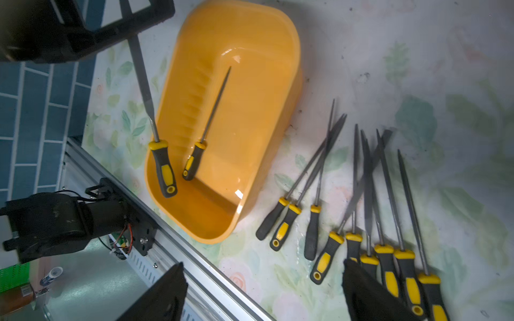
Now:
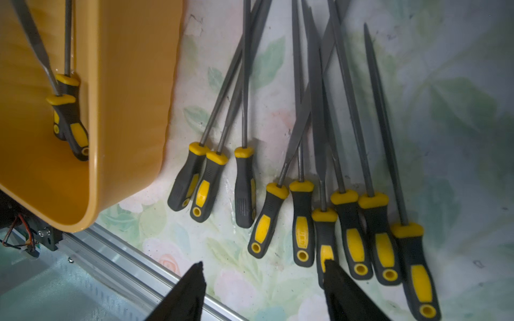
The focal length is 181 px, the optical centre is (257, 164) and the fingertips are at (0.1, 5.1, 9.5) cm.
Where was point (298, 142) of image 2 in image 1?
[354, 207]
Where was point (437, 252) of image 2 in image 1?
[453, 299]
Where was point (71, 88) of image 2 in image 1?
[200, 150]
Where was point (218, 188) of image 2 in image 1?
[291, 228]
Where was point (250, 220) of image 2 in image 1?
[314, 255]
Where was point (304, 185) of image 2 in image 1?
[355, 236]
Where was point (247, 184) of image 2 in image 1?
[315, 229]
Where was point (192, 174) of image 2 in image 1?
[277, 217]
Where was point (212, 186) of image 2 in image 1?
[289, 227]
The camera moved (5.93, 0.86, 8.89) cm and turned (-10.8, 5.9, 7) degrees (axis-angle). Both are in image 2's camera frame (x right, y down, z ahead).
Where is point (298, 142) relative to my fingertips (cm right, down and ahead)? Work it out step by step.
In image 1: (354, 207)
Lens distortion: small
Without the rotation = (354, 207) rotated by (10.8, -5.9, -7) degrees = (332, 161)
Disparity in x = 332 - 298 = 34 px
Pixels from centre = 332 - 257 = 75 px
Depth = (focal length * move right - pixels from centre * move ahead) / disparity = (181 * 5.93 - 75 * 8.89) / 34 = (1073.33 - 666.75) / 34 = 406.58 / 34 = 12.0 cm
Right of the camera = (x - centre x) * depth / focal length = (298 - 257) * 12.0 / 181 = 2.7 cm
Down from the camera = (y - centre y) * depth / focal length = (142 - 164) * 12.0 / 181 = -1.5 cm
Offset = (right, down, depth) - fingertips = (2.7, -1.5, 12.0) - (0.1, 5.1, 9.5) = (2.6, -6.6, 2.5) cm
Would the fingertips close on that exact spot? no
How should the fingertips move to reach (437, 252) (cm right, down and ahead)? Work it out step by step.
In image 1: (453, 299)
Lens distortion: small, but non-square pixels can throw off triangulation
Estimated depth: about 11.9 cm
Right of the camera: about 11.9 cm
Down from the camera: about 5.5 cm
Offset = (right, down, depth) - fingertips = (11.9, 5.5, 11.9) - (0.1, 5.1, 9.5) = (11.8, 0.4, 2.4) cm
Would the fingertips close on that exact spot? no
